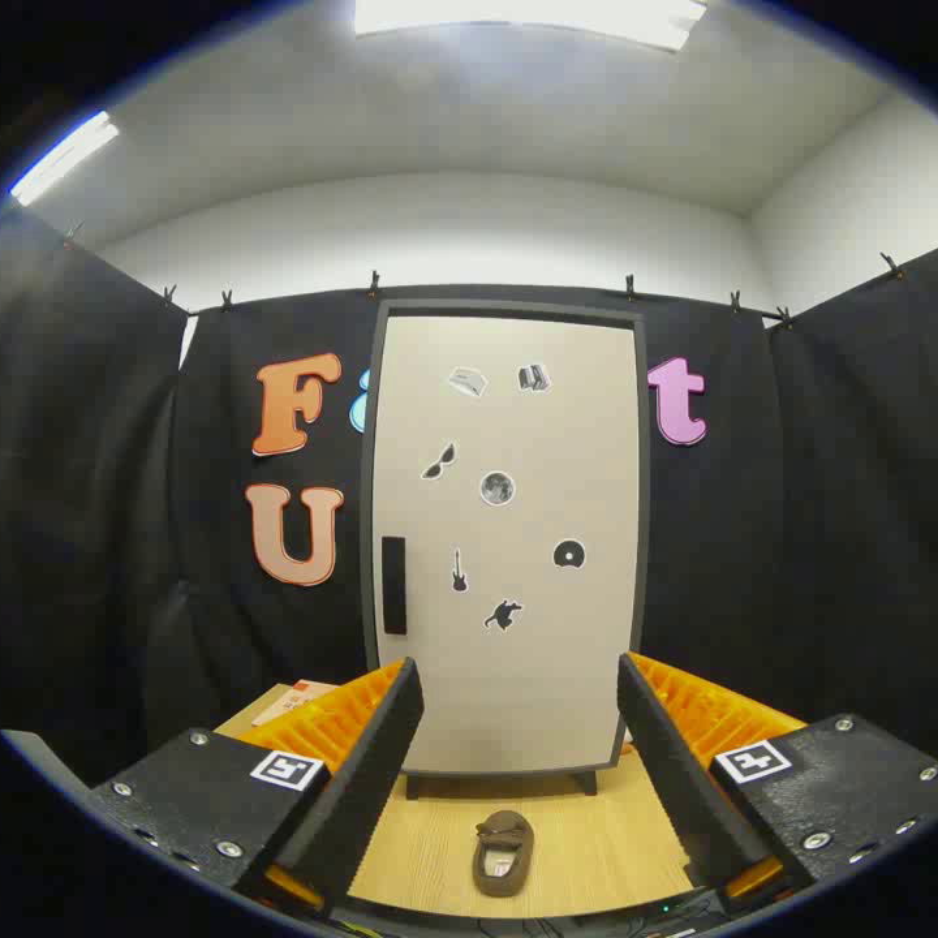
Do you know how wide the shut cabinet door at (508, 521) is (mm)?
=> roughly 311 mm
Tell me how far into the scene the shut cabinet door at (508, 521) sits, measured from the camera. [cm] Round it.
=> roughly 54 cm
